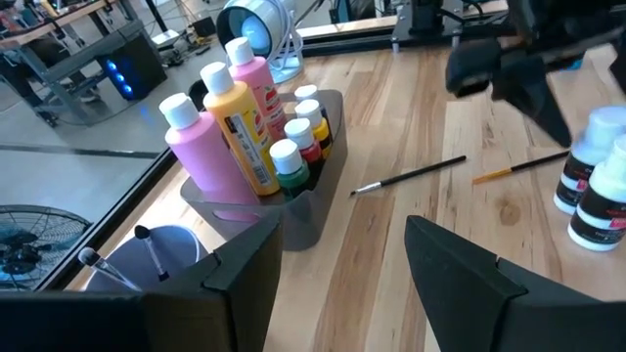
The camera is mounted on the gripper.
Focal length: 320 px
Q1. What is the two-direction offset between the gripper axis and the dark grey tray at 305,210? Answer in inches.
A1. 0.8 in left; 2.9 in down.

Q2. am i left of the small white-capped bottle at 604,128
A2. Yes.

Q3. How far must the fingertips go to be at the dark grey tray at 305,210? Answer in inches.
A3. 7.4 in.

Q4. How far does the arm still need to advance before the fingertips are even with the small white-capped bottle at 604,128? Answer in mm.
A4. 129 mm.

